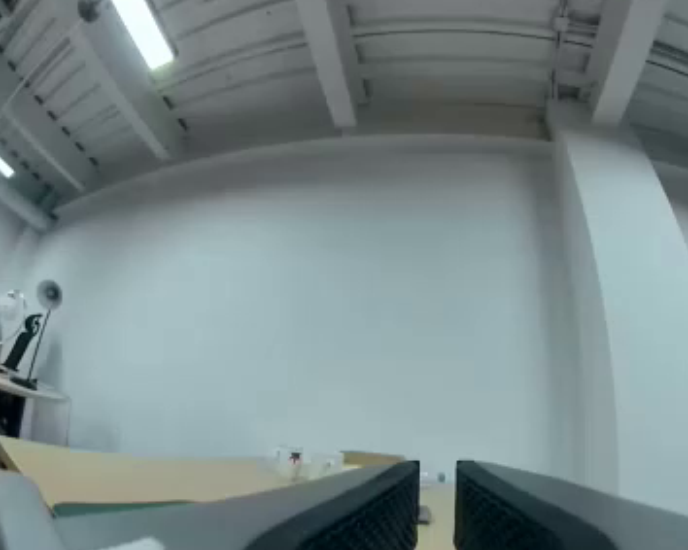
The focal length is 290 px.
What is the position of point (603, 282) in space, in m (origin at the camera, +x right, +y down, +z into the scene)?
(0.919, -0.003, 0.790)

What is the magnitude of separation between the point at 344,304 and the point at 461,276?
1.833 ft

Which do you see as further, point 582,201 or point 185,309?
point 185,309

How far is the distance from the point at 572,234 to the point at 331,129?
1.68 metres

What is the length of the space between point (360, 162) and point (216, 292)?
1.16m

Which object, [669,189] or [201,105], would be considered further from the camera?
[201,105]

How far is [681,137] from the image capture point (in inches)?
44.77

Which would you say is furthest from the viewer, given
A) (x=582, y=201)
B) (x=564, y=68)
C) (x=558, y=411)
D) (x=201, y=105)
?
(x=201, y=105)

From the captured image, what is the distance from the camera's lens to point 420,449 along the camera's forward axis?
0.96 metres

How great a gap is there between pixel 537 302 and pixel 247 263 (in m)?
1.56

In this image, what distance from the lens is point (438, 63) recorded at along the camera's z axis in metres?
1.62

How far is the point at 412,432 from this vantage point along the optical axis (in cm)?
100.7

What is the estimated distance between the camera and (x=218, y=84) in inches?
86.03

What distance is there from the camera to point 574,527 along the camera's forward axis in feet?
0.12

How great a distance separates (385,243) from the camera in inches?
58.57

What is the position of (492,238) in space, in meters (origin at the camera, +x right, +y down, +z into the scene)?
(0.702, -0.198, 1.300)

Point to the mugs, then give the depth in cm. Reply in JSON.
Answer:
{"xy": [294, 459], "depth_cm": 75.7}

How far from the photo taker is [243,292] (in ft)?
5.54
